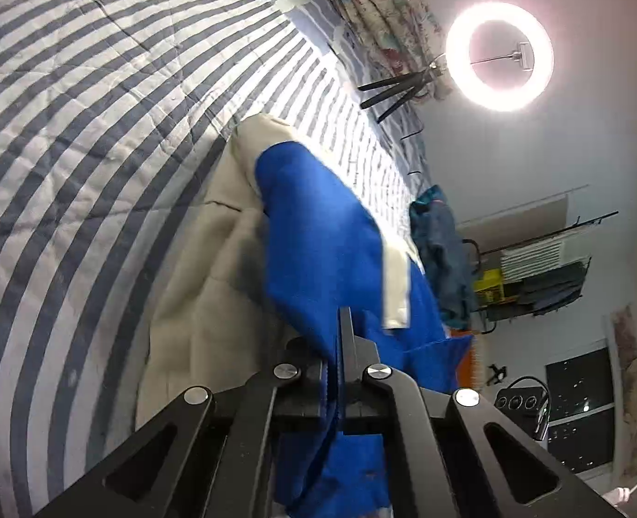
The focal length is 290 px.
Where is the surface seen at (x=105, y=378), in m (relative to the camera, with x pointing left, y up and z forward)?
(0.108, -0.061, 0.103)

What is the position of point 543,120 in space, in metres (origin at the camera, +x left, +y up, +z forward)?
(-1.553, 0.939, 1.310)

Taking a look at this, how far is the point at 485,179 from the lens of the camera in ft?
6.157

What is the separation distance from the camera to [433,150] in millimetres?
1769

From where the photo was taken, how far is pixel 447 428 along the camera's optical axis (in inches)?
2.44

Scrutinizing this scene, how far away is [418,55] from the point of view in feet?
2.740

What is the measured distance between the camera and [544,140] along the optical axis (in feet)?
4.715

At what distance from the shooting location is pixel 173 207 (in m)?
0.159

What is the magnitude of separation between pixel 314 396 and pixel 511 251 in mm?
2390

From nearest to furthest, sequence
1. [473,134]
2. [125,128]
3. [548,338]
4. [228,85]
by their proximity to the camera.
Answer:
[125,128] → [228,85] → [473,134] → [548,338]

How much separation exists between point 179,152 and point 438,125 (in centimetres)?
186.2

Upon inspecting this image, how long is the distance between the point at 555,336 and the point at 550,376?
553 mm

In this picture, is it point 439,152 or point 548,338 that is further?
point 548,338

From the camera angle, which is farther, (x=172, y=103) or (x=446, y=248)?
(x=446, y=248)

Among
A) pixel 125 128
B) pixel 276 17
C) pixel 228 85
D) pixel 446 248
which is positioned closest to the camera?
pixel 125 128

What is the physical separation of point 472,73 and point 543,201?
2172 mm

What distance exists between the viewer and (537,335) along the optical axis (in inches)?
102.91

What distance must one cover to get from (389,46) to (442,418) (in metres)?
1.175

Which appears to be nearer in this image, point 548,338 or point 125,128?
point 125,128

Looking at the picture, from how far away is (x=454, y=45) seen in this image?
42.6cm

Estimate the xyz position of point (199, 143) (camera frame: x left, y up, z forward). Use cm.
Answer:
(8.9, 8.4, 18.4)

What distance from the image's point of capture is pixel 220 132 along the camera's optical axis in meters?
0.202

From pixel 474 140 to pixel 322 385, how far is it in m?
2.068
